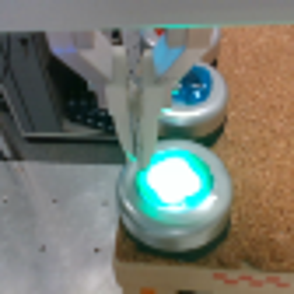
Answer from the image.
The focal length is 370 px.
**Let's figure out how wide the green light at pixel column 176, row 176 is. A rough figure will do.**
Around 4cm across.

